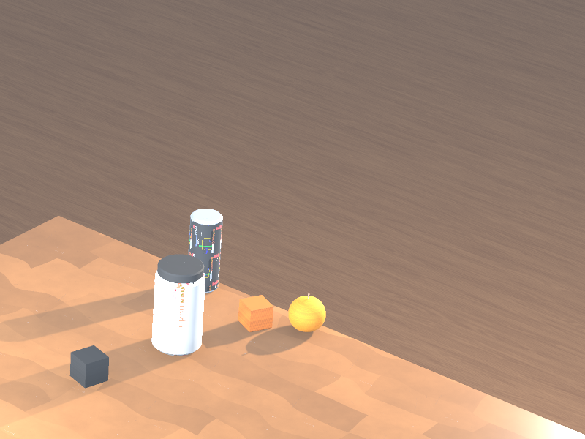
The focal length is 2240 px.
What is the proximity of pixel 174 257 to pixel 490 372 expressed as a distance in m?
1.99

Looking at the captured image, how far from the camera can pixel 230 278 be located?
5.67 metres

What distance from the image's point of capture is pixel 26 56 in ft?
22.43

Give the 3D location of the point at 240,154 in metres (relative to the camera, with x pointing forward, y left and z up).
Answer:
(6.331, 0.146, 0.185)

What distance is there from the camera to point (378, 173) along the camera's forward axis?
6.28 m

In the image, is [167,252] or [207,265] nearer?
[207,265]

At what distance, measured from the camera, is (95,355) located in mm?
3409

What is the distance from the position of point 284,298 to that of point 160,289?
2150 mm

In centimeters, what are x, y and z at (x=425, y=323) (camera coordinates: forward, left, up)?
(554.2, -33.0, -25.6)

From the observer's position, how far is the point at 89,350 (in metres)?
3.42

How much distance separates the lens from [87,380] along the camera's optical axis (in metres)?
3.40

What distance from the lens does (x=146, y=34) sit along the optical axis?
706.0 centimetres

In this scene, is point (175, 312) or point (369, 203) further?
point (369, 203)

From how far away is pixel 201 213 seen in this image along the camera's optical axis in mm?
3656

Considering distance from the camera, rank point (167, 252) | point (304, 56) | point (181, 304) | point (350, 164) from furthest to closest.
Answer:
point (304, 56)
point (350, 164)
point (167, 252)
point (181, 304)

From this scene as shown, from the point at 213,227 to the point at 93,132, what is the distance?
2.80 metres

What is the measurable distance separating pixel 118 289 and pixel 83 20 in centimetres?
353.9
